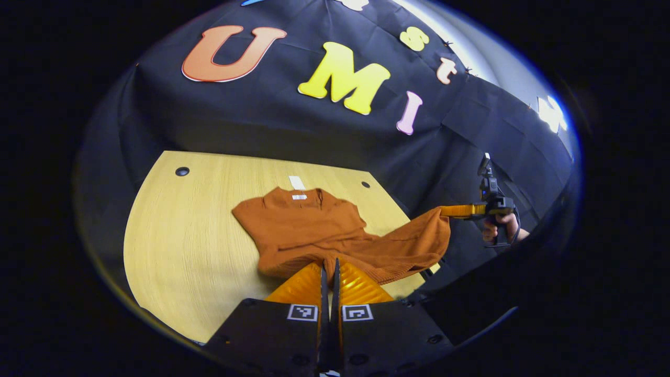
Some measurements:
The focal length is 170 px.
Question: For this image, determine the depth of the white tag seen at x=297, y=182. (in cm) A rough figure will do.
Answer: around 64 cm

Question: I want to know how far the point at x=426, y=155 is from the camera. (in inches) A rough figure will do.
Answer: around 41 in

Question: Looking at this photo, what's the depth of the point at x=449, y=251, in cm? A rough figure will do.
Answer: around 110 cm

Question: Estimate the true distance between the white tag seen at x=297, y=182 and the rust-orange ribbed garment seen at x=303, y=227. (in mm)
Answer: around 244 mm

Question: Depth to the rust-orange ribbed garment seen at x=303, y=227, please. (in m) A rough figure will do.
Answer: around 0.46 m

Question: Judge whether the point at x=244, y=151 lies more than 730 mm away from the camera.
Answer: no

